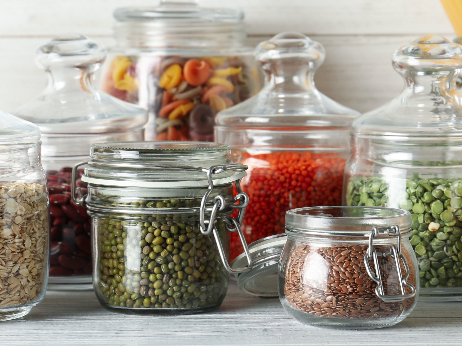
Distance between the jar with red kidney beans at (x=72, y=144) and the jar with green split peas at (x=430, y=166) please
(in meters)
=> Looks like 0.220 meters.
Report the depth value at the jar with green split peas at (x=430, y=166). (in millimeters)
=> It's roughly 815 millimeters from the lens.
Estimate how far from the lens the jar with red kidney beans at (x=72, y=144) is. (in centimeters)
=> Roughly 85.3 centimeters.
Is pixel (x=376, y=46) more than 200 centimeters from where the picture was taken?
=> No.
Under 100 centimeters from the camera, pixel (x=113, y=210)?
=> Yes.
